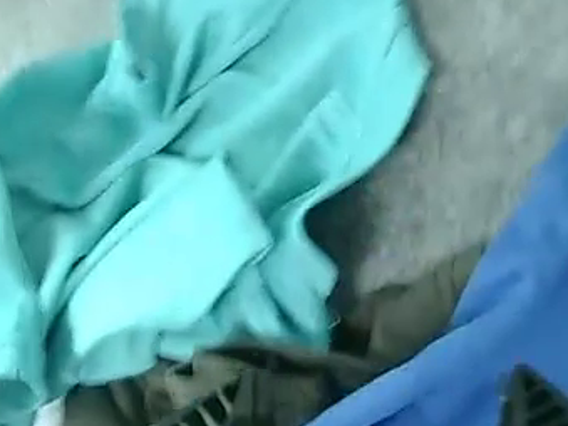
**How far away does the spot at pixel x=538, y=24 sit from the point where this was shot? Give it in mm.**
276 mm.

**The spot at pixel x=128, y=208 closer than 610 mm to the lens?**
Yep.

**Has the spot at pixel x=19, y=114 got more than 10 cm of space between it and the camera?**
Yep.

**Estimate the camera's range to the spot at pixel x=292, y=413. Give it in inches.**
10.0 in.

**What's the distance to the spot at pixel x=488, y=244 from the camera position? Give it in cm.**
27.0 cm.

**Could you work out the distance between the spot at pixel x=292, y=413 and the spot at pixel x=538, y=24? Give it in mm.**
165 mm.

